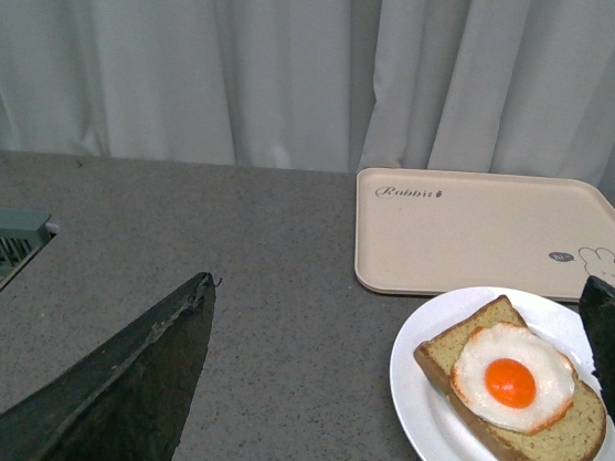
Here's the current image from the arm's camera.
1. Which horizontal and vertical shift centers the end effector on the plate at (x=437, y=433)? Use a full sentence.
Relative to where the gripper currently aims, the plate at (x=437, y=433) lies 55 millimeters to the right and 252 millimeters down.
2. The plate at (x=437, y=433): still ahead of the fingertips after they advance 200 millimeters in the direction they face?
No
